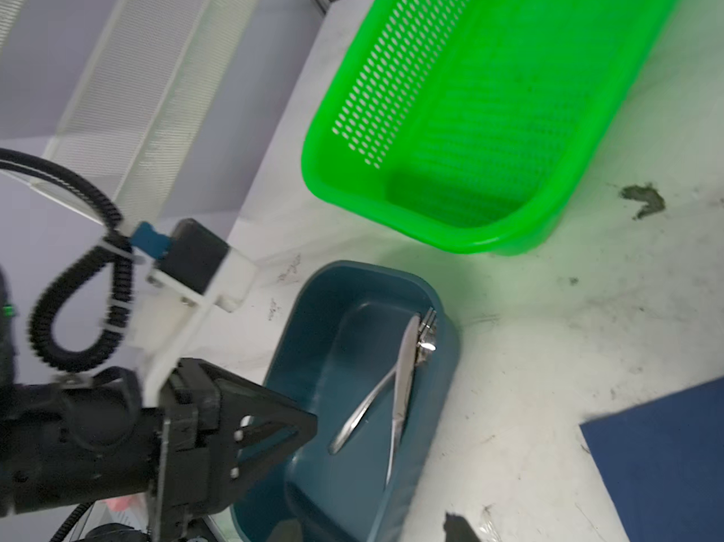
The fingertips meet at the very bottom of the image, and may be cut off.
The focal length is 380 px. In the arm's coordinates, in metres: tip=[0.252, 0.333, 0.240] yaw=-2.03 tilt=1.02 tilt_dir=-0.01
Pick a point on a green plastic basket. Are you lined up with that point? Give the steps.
Green plastic basket: at (481, 84)
Spot straight below the gripper: (548, 509)
Offset right in the picture ≈ 0.005 m, after correcting for the viewing angle (in raw pixels, the point is left of the landing spot)
Offset up in the picture ≈ 0.375 m
Picture right, in the arm's axes = (cos(yaw), sin(yaw)) = (cos(-2.03), sin(-2.03)) = (-0.443, -0.896)
Picture up, in the arm's axes = (-sin(yaw), cos(yaw)) = (0.896, -0.443)
Move = offset right * picture right + offset up * picture up = 0.005 * (-0.443, -0.896) + 0.375 * (0.896, -0.443) = (0.334, -0.171) m
New position = tip + move = (0.252, 0.333) + (0.334, -0.171) = (0.586, 0.162) m
Length of the move = sqrt(0.334^2 + (-0.171)^2) = 0.375 m
Lined up (within 0.02 m)? 0.375 >= 0.02, so no
